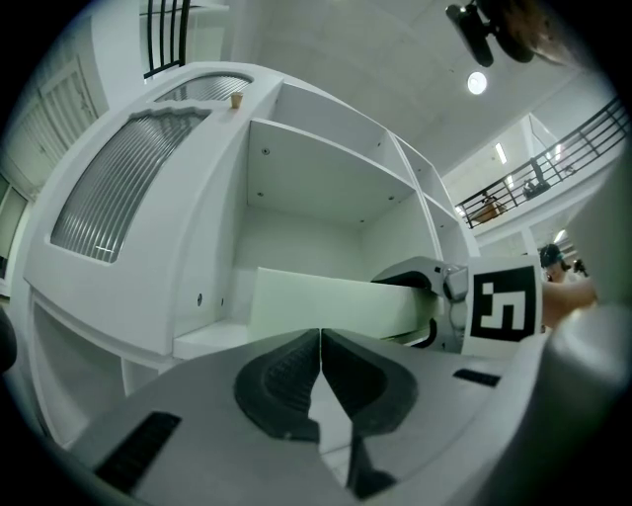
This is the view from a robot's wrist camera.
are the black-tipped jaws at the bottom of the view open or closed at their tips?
they're closed, with the tips touching each other.

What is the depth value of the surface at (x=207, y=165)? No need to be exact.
Its depth is about 0.12 meters.

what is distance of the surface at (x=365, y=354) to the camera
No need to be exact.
Roughly 0.06 meters.

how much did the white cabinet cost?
i can't tell the cabinet's price from a photo.

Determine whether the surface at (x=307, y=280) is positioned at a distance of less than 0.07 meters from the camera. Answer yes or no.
No

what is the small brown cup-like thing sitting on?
it's sitting on the white cabinet, beside the ribbed panels.

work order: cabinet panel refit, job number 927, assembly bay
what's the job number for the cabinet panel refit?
the job number is 927.

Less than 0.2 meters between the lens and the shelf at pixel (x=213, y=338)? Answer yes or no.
Yes

